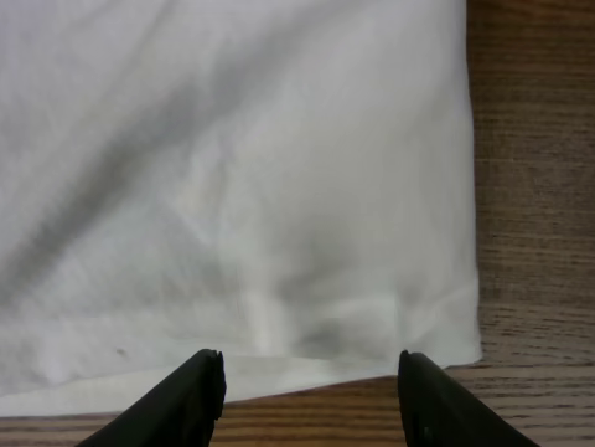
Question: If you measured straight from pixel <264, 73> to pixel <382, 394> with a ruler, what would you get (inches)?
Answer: around 4.8 inches

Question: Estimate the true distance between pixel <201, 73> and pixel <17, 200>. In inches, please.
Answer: around 3.0 inches

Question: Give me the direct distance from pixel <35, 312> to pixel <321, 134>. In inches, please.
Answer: around 4.7 inches

